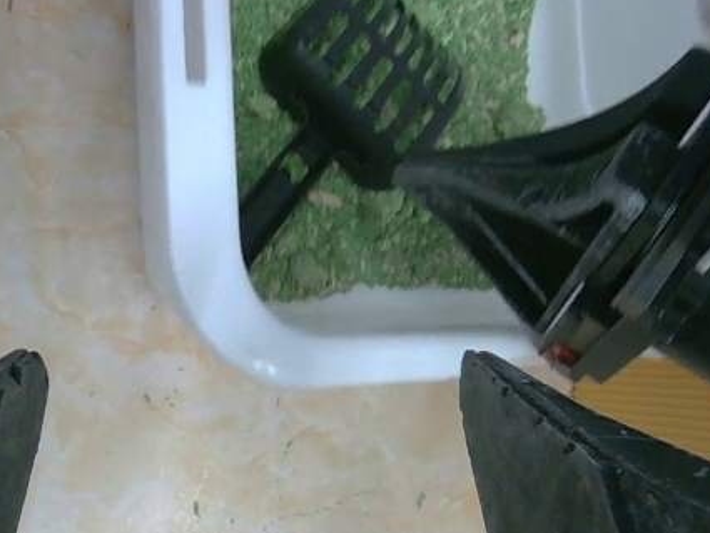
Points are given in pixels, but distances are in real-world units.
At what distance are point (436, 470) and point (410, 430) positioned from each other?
30mm

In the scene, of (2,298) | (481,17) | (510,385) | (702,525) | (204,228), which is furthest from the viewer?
(481,17)

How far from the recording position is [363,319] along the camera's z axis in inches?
15.29

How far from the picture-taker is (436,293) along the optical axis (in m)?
0.422

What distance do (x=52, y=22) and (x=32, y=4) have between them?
12mm

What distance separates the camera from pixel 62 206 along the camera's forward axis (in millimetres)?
318

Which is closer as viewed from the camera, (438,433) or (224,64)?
(224,64)

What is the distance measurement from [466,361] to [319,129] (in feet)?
0.770

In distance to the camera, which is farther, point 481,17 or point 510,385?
point 481,17

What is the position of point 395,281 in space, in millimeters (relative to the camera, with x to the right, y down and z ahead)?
(21, 8, 407)

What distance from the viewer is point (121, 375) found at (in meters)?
0.326

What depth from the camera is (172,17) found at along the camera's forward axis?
20.2cm

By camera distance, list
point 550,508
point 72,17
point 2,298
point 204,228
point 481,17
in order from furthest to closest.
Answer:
point 481,17 → point 72,17 → point 2,298 → point 204,228 → point 550,508

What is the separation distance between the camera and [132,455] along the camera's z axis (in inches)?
12.82

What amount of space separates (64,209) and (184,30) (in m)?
0.149

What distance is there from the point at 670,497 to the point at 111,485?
289 millimetres

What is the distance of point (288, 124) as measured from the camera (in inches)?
14.52

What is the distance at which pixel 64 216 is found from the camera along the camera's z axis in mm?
318

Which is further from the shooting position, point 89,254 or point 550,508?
point 89,254

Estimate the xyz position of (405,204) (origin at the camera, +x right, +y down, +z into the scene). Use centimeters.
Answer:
(2.6, -3.4, 40.9)

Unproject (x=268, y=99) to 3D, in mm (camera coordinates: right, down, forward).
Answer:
(-45, -84, 363)

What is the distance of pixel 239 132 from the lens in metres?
0.354

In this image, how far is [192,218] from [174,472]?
177 mm
